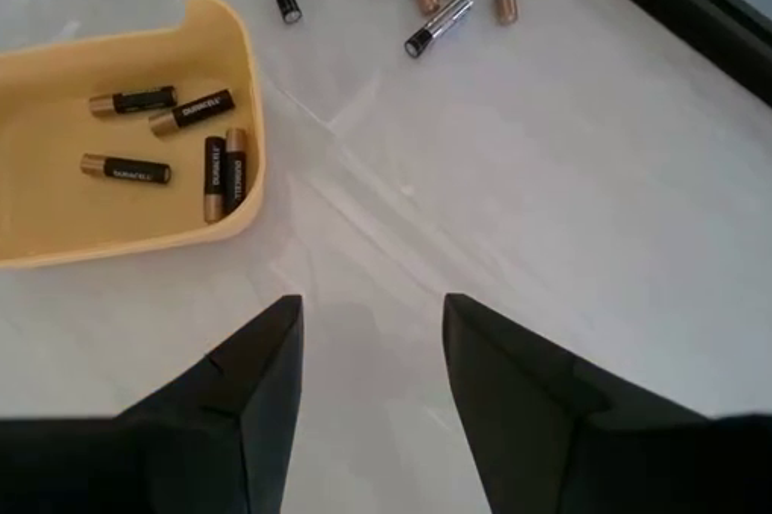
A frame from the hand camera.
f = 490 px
Align with the small oblong orange plastic tray @ column 43, row 135: left or right?
Answer:
Left
Tell me the along-axis distance from the gripper's tips to the small oblong orange plastic tray @ column 43, row 135. (in centimeters) No need to be exact.
Answer:
16 cm
In the picture from the camera on the wrist, what's the up/down difference between the small oblong orange plastic tray @ column 43, row 135 and the gripper's direction line, in centimeters? No need to be exact.
Answer:
Up 2 cm
